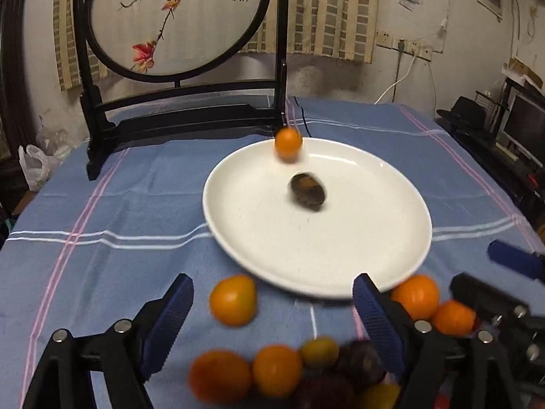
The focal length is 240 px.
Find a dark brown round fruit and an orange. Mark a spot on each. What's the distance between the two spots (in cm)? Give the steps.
Dark brown round fruit: at (308, 193), depth: about 25.1 cm
Orange: at (288, 145), depth: about 31.1 cm
Offset across the image: about 7.2 cm
Depth offset = 31.1 - 25.1 = 6.0 cm
Total distance = sqrt(offset across the image^2 + depth offset^2) = sqrt(7.2^2 + 6.0^2) = 9.4 cm
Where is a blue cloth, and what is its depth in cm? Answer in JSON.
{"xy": [119, 200], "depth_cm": 28.2}
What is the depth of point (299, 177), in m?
0.259
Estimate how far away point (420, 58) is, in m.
0.852
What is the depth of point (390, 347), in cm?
7.1
